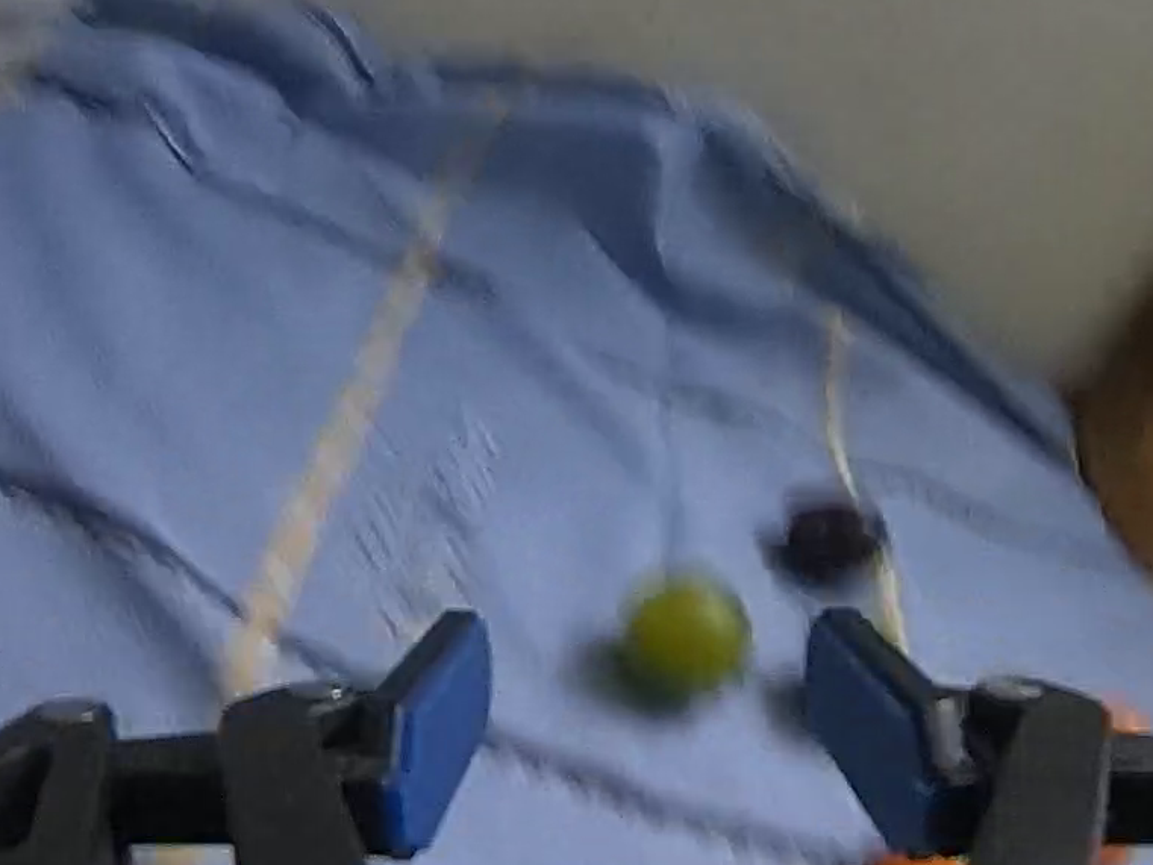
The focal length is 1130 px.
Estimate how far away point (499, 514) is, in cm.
27.8
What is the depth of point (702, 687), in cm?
24.6
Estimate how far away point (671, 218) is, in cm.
42.0
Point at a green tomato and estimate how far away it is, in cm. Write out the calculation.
Pixel: (687, 629)
Edges: (621, 637), (750, 637)
Size in the image = 750 - 621 = 129 px
Physical size ~ 2.9 cm
Depth = focal length * physical size / size in the image = 1130 * 2.9 / 129 = 25.4 cm
